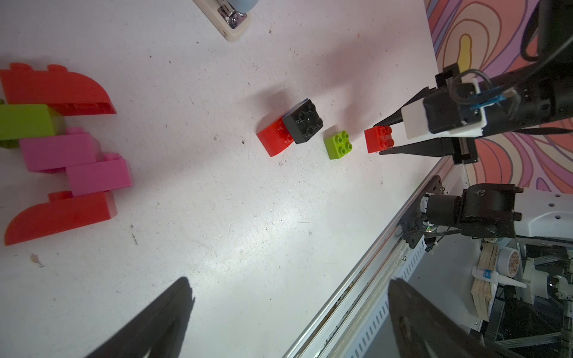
Suppose the joined bricks is moved to where the black brick at pixel <303, 125> now sits. Which way does it go in the image, right or left?

right

Would a depth camera at this viewpoint give the curved red brick at pixel <273, 141> a greater depth reading than the joined bricks?

yes

If the camera rolled a half turn around its lens axis, which side of the image would the joined bricks be on, left or right?

right

For the joined bricks and the curved red brick at pixel <273, 141> to be equally far from the camera by moving only the curved red brick at pixel <273, 141>, should the curved red brick at pixel <273, 141> go toward the camera or away from the camera?

toward the camera

